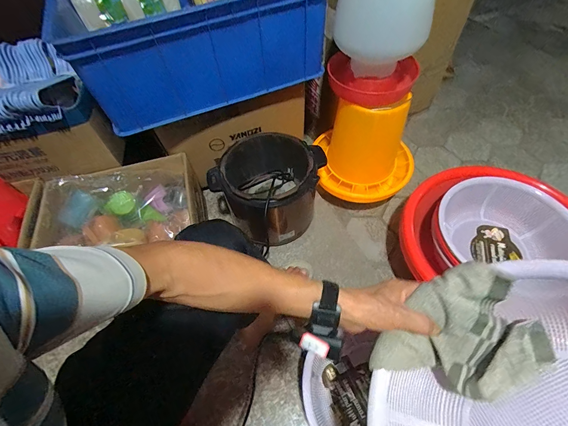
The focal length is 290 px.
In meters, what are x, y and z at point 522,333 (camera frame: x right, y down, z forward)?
(0.291, 0.147, 0.357)

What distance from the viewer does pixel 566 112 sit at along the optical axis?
1309 mm

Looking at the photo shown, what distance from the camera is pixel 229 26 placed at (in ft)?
2.116

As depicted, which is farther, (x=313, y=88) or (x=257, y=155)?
(x=313, y=88)

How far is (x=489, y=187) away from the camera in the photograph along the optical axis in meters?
0.864

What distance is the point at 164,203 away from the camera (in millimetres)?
880

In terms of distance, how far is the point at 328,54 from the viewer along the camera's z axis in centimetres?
91.1

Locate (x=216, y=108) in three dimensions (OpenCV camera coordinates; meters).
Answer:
(-0.182, -0.280, 0.785)

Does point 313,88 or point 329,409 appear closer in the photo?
point 329,409

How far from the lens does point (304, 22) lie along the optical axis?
0.687 meters

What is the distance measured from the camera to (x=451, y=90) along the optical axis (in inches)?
55.10

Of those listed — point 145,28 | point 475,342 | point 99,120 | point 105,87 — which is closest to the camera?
point 475,342

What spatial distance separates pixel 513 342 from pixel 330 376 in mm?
469

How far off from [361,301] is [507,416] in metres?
0.236

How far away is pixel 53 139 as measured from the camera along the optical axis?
74.9 cm

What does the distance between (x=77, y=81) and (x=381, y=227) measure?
1006 mm

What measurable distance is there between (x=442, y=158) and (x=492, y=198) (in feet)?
1.070

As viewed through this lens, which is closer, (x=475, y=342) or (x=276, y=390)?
(x=475, y=342)

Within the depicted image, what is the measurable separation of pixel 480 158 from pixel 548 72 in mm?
869

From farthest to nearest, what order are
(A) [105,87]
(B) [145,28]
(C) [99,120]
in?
1. (C) [99,120]
2. (A) [105,87]
3. (B) [145,28]

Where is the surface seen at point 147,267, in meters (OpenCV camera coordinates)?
(-0.149, 0.060, 0.320)

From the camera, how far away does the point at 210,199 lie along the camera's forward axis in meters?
1.106

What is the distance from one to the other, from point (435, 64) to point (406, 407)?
1.154m
